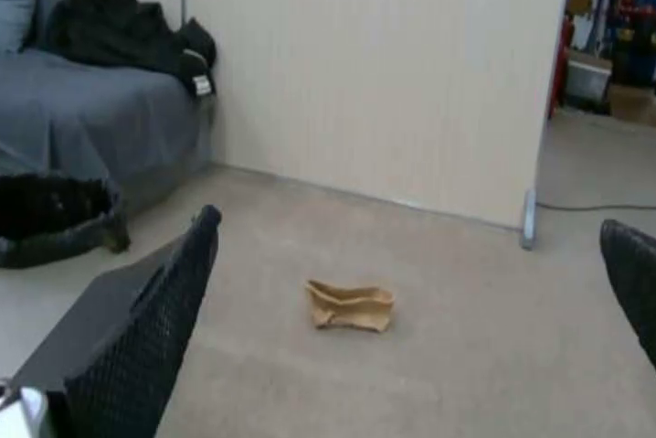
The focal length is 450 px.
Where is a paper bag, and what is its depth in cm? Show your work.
Pixel: (351, 306)
Edges: (309, 302), (392, 312)
Apparent size = √((392 - 309)² + (312 - 302)²) = 84 px
Real size ≈ 18.5 cm
Distance from the camera = focal length × real size / apparent size = 450 × 18.5 / 84 = 99.1 cm
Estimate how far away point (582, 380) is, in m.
0.935
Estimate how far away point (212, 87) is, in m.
1.585
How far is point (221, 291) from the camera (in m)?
1.054
